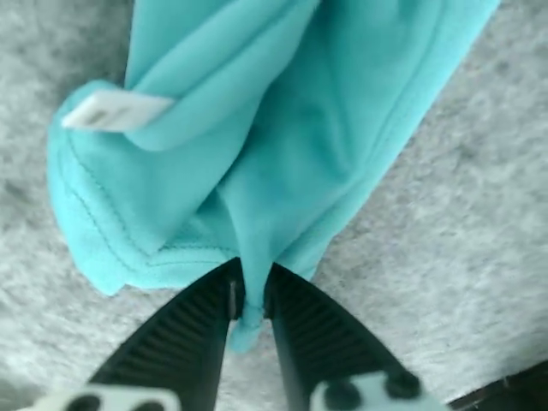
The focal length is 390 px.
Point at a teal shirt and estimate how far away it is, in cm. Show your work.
Location: (291, 129)
Edges: (132, 28), (369, 194)
Apparent size = sqrt((369 - 132)^2 + (194 - 28)^2) = 289 px
Physical size: about 8.3 cm
Distance = focal length * physical size / apparent size = 390 * 8.3 / 289 = 11.2 cm
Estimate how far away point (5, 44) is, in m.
0.103
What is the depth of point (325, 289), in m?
0.165
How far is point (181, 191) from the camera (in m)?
0.112
